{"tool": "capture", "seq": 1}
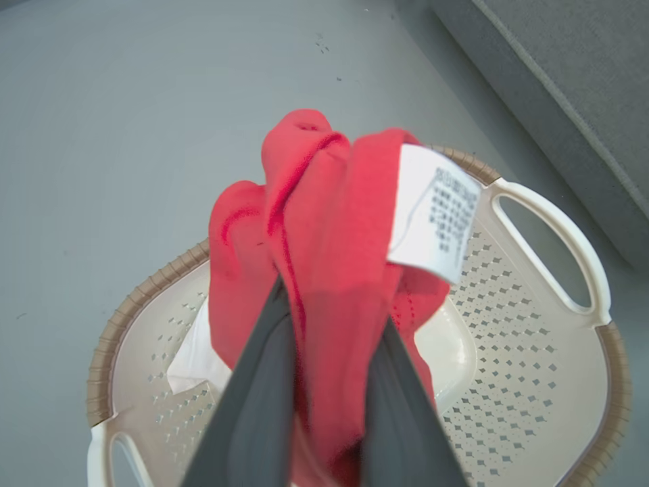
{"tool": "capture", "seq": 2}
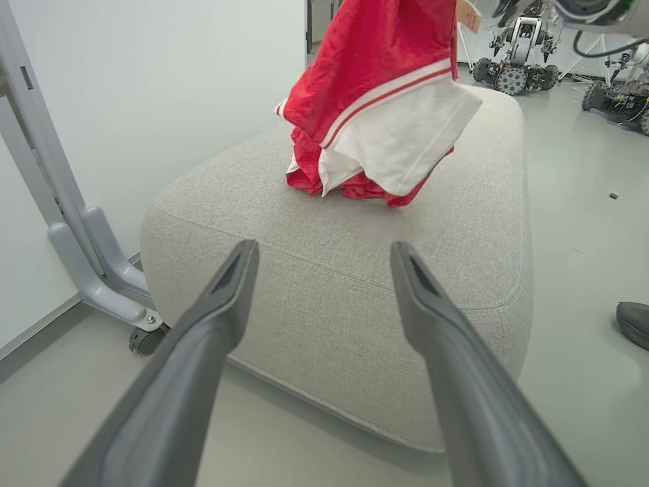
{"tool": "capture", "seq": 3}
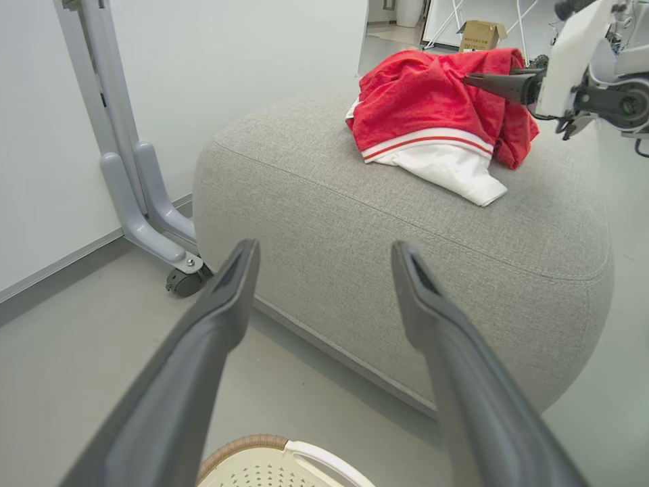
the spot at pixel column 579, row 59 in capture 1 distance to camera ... 0.278 m.
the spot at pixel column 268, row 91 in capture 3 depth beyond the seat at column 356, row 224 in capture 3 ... 0.530 m.
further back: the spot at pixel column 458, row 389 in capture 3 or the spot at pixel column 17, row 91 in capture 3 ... The spot at pixel column 17, row 91 in capture 3.
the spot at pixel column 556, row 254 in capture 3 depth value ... 0.322 m.
